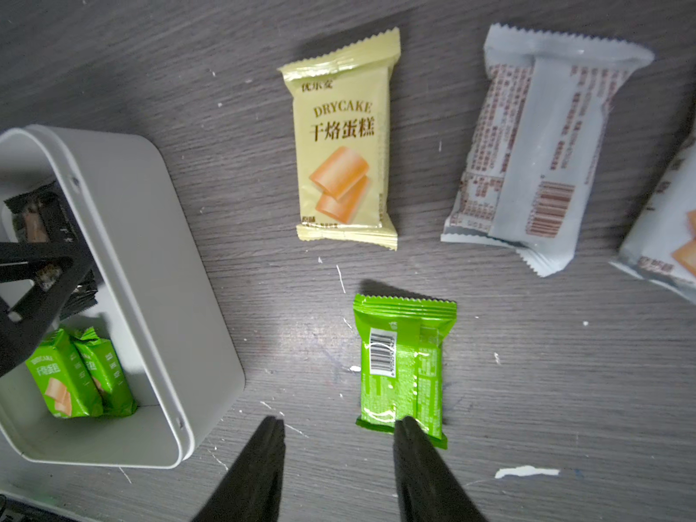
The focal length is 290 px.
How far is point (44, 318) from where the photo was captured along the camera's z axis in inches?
6.15

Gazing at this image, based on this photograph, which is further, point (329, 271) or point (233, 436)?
point (233, 436)

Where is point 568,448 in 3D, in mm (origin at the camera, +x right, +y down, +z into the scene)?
(122, 97, 161)

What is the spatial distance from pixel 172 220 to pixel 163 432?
147 millimetres

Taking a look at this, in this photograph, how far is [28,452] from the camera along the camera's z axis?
220 mm

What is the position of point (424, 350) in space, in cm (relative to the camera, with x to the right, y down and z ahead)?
(4.0, 4.4, 15.3)

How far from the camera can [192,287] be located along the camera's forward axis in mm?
182

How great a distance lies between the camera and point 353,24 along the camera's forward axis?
0.136 meters

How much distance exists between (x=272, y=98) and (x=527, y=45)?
117mm

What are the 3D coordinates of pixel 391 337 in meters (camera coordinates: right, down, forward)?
(0.023, 0.038, 0.158)

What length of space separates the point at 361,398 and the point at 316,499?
0.118 meters

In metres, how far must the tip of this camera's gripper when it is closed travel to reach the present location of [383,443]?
0.123

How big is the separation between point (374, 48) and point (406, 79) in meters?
0.020

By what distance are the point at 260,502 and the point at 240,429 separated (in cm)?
19.3

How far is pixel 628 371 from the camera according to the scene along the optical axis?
141 millimetres

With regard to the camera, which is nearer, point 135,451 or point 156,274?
point 156,274

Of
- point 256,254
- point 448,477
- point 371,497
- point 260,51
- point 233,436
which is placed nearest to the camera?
point 448,477

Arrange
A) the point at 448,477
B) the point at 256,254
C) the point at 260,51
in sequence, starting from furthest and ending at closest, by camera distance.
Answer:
the point at 256,254
the point at 260,51
the point at 448,477

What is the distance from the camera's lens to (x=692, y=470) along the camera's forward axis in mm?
145

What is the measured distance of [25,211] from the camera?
193mm

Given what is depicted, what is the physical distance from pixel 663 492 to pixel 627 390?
60 millimetres

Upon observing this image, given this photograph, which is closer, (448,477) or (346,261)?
(448,477)

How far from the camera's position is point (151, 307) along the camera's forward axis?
15.3 cm

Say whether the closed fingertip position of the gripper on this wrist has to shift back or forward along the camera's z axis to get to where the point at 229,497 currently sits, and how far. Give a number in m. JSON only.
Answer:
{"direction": "back", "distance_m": 0.034}

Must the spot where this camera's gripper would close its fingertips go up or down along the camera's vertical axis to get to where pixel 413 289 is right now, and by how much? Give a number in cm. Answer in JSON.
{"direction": "up", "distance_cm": 3.6}

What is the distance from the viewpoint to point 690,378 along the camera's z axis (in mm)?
135

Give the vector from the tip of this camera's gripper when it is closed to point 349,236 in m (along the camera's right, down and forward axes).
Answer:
(0.000, -0.063, 0.061)
